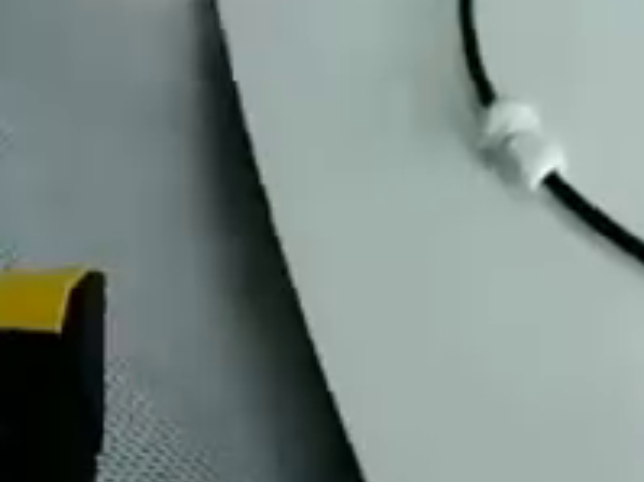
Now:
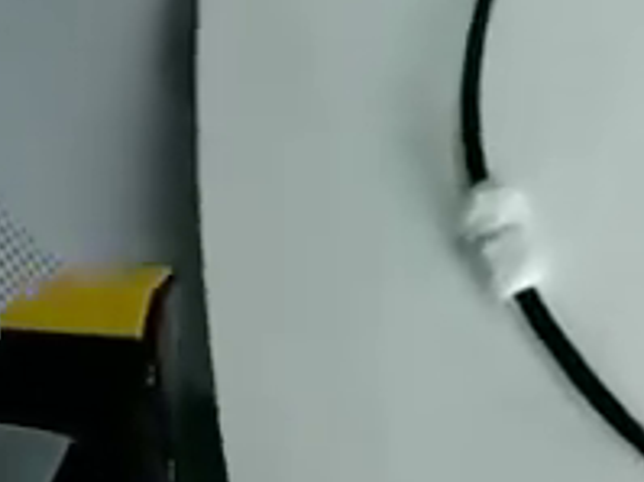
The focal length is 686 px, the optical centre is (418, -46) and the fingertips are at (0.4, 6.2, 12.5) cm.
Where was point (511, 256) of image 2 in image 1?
[529, 152]
